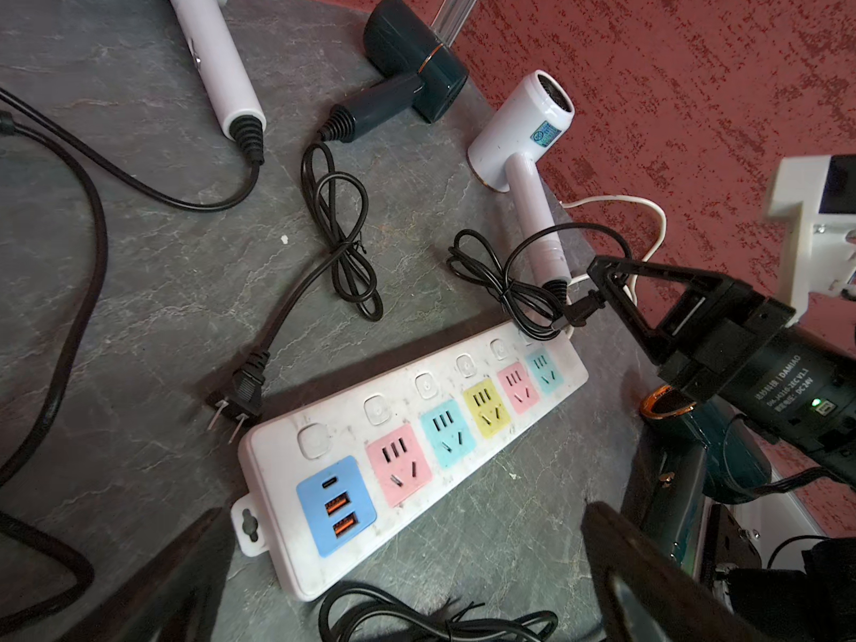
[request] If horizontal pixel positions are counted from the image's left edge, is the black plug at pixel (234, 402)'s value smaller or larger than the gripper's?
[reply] Smaller.
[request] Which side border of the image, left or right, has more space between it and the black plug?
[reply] Right.
